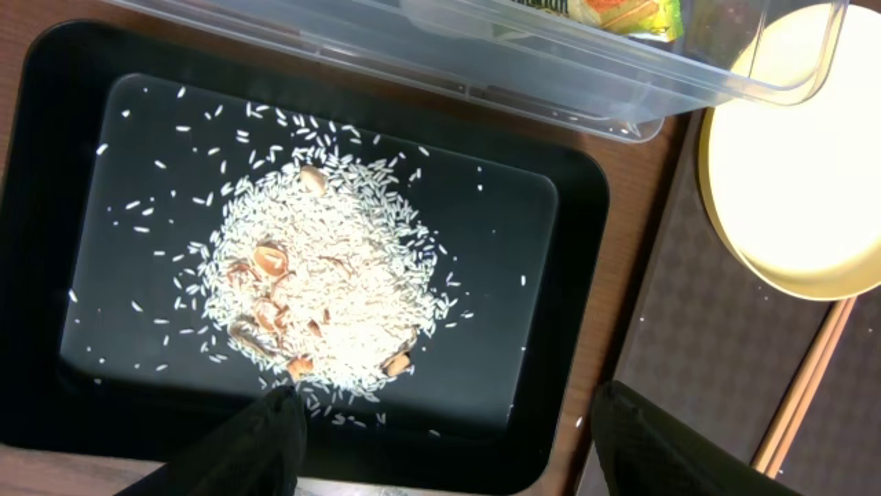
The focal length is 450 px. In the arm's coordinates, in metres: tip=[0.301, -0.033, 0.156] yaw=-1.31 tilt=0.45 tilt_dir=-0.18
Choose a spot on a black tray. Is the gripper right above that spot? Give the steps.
Black tray: pixel (130, 418)
Going straight down, the gripper lands at: (383, 293)
Offset right in the picture ≈ -0.131 m
Offset up in the picture ≈ -0.062 m
Picture right, in the arm's axes = (cos(yaw), sin(yaw)) = (cos(-1.31), sin(-1.31)) = (0.258, -0.966)
Picture up, in the arm's axes = (-sin(yaw), cos(yaw)) = (0.966, 0.258)
Move = offset right * picture right + offset up * picture up = -0.131 * (0.258, -0.966) + (-0.062) * (0.966, 0.258) = (-0.094, 0.111) m
New position = tip + move = (0.301, -0.033) + (-0.094, 0.111) = (0.207, 0.078) m
Distance to move = sqrt((-0.094)^2 + 0.111^2) = 0.145 m
Lined up (within 0.02 m)? 0.145 >= 0.02, so no
